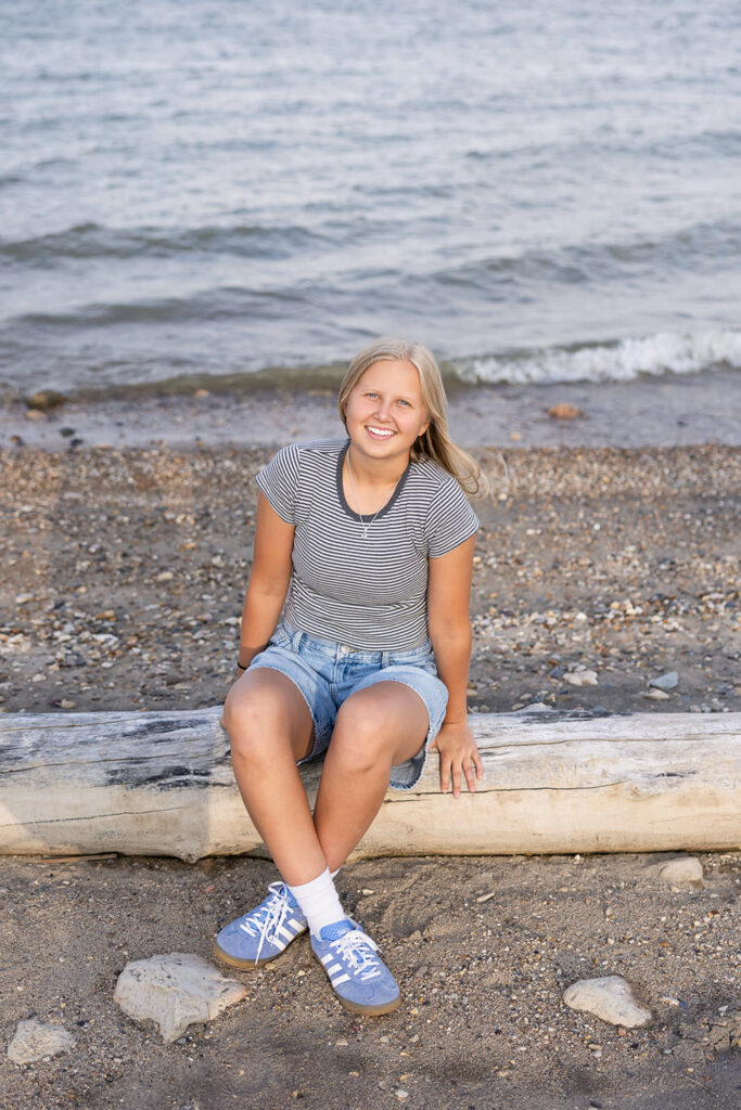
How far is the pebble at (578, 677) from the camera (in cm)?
487.5
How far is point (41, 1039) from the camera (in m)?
2.771
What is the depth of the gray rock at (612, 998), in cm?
293.9
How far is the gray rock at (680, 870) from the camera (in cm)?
348.6
